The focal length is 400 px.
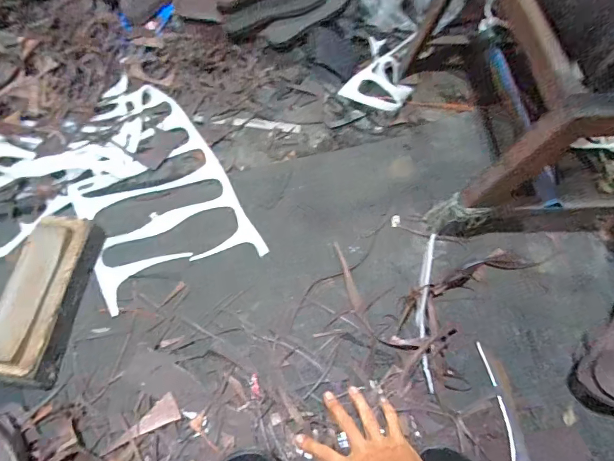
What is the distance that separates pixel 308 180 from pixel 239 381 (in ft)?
1.187

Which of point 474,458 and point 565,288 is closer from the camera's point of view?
point 474,458

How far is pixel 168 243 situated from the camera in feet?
2.201

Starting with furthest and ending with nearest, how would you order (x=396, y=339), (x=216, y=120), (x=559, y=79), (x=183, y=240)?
(x=216, y=120) > (x=183, y=240) > (x=396, y=339) > (x=559, y=79)

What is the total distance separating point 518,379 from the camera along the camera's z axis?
22.50 inches

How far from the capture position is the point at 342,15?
0.936 m

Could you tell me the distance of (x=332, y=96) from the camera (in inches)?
33.29

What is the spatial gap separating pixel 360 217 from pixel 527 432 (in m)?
0.394

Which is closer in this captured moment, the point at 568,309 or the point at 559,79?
the point at 559,79

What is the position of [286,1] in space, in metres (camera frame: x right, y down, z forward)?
(-0.046, -0.521, 0.904)

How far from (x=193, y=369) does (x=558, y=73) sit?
606mm

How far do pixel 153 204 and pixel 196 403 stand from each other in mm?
345

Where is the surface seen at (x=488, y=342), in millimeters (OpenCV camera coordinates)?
(273, 169, 599)

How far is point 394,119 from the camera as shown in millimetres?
816

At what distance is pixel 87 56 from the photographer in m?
0.828

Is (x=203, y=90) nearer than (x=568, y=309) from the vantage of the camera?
No

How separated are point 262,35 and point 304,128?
262mm

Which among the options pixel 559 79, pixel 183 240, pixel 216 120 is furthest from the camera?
pixel 216 120

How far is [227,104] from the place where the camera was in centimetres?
81.6

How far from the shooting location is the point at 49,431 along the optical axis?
52.4cm

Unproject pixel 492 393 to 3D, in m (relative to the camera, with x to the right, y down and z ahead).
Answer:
(0.259, 0.228, 0.556)

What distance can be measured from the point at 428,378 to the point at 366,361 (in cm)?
8.7

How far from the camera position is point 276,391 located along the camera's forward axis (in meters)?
0.552
